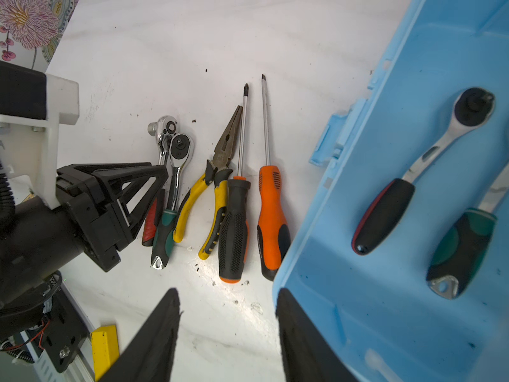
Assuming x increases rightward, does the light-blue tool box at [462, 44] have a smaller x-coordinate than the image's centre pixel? no
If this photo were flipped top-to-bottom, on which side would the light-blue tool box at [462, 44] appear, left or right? right
